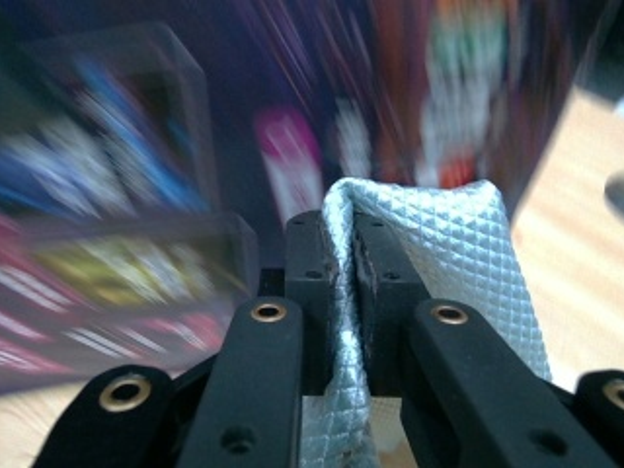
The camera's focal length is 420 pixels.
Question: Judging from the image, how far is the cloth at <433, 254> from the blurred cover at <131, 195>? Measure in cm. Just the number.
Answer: 7.3

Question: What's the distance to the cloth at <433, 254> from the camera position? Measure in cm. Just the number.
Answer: 9.7

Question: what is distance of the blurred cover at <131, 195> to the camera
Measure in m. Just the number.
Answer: 0.102

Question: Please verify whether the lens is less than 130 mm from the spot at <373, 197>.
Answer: yes

